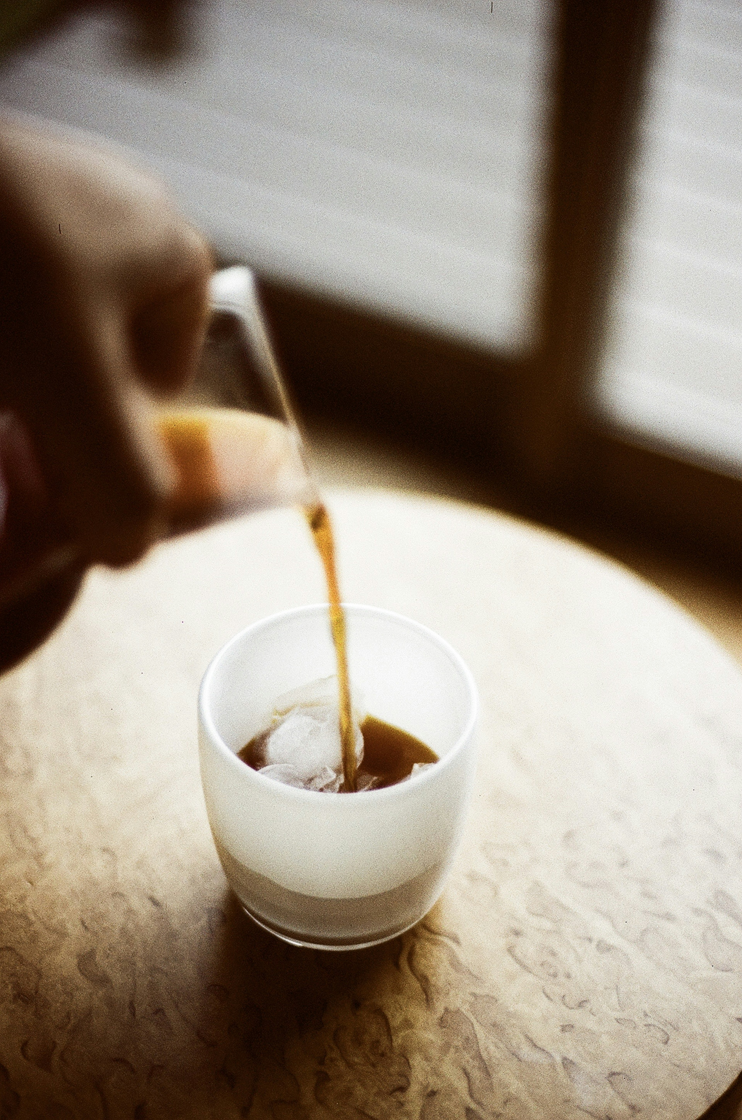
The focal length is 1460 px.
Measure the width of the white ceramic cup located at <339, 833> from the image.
78mm.
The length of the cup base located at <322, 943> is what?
52mm.
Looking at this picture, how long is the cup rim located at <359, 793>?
80mm.
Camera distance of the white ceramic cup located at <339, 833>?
402mm.
